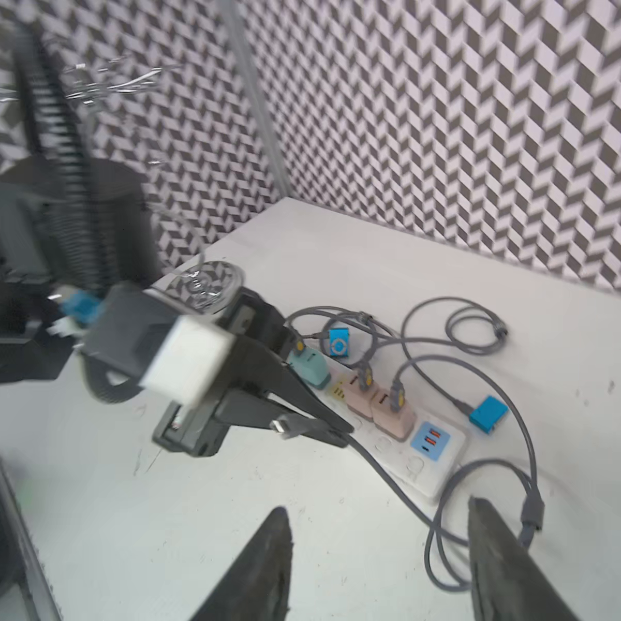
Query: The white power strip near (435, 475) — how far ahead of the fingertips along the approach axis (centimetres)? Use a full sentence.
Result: Measured along the approach axis, the fingertips are short of the white power strip near (435, 475) by 19.5cm.
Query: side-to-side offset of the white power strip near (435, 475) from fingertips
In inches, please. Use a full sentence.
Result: Lining my fingers up with the white power strip near (435, 475) takes a sideways move of 3.1in right.
